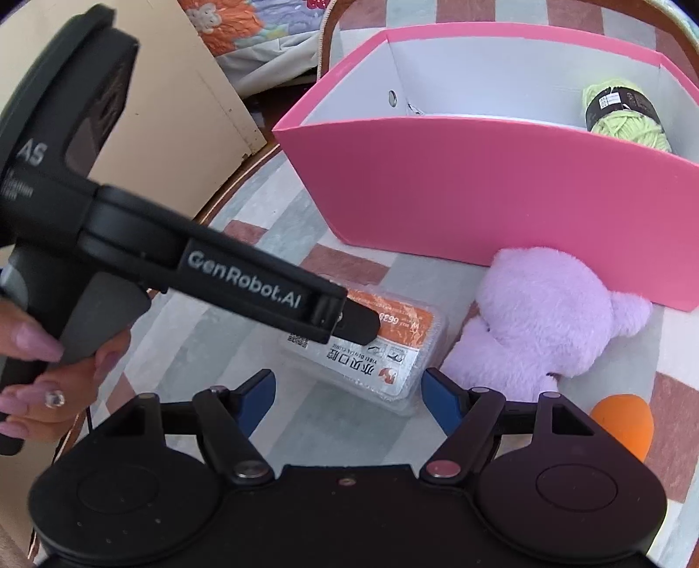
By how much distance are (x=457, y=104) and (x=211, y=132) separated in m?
0.30

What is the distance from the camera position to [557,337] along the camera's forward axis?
0.429ft

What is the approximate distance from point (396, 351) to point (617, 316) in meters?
0.13

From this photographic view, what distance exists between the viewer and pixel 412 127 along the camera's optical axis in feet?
0.43

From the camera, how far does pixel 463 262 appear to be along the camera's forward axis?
0.21 metres

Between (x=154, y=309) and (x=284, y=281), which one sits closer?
(x=284, y=281)

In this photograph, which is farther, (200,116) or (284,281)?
(200,116)

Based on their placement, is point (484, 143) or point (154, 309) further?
point (154, 309)

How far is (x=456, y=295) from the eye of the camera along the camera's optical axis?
202 millimetres

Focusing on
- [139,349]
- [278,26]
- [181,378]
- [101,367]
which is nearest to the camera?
[101,367]

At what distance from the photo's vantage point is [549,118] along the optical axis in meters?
0.25

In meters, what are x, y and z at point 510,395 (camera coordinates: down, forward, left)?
(0.043, 0.131, -0.075)

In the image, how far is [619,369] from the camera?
0.451 feet

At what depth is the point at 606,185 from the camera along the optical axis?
0.10 m

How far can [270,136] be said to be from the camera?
1.436ft

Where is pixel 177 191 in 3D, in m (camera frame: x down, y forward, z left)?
(-0.137, 0.346, 0.209)

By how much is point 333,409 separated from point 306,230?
160 millimetres

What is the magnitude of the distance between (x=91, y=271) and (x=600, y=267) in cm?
25.1

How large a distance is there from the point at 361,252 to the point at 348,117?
0.11 m

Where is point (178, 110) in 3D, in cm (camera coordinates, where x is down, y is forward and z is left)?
(-23.1, 30.3, 20.2)

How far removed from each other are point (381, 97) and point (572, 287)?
250mm

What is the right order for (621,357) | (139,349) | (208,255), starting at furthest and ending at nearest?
(139,349), (621,357), (208,255)

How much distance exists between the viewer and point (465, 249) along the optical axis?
7.75 inches
